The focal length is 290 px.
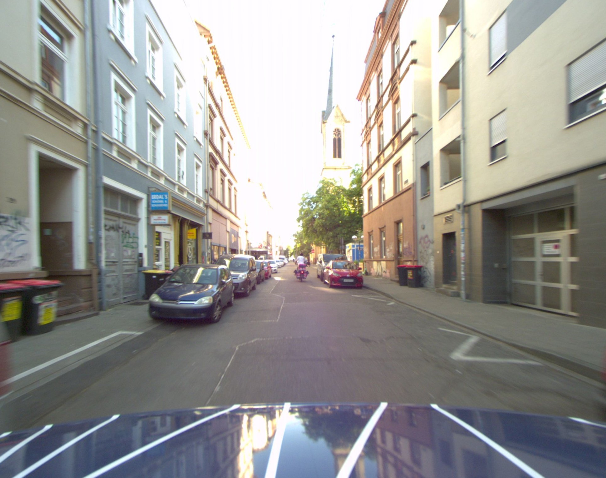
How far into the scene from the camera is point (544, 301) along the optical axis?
377 inches

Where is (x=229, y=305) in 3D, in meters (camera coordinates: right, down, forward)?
(-2.44, 2.20, 9.03)

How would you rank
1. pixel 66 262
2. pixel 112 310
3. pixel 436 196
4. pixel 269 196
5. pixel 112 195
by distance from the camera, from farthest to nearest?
pixel 269 196 > pixel 436 196 > pixel 112 195 > pixel 112 310 > pixel 66 262

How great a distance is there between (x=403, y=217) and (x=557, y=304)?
7860 mm

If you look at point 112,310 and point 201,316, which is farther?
point 112,310

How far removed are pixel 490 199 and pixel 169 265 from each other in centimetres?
1288

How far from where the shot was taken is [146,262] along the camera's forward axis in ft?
34.3

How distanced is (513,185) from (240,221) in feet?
84.3

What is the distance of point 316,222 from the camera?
114 ft

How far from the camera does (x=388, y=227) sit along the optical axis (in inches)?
739

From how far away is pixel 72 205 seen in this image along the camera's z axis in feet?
23.4

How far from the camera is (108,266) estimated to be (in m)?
8.58

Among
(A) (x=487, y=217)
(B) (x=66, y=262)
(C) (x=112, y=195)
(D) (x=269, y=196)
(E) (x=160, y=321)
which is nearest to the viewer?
(E) (x=160, y=321)

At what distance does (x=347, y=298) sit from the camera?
37.6 feet

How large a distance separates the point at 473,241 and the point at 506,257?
104 centimetres

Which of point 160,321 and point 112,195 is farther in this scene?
point 112,195

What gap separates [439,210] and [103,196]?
1248 cm

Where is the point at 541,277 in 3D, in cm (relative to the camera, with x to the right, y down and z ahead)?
(669, 112, 840)

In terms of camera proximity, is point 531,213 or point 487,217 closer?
point 531,213

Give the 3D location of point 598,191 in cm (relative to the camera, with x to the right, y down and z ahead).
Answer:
(593, -92, 621)

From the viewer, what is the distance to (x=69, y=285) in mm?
6976

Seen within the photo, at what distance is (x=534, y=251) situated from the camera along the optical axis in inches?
352

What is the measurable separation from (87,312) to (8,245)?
2619 millimetres
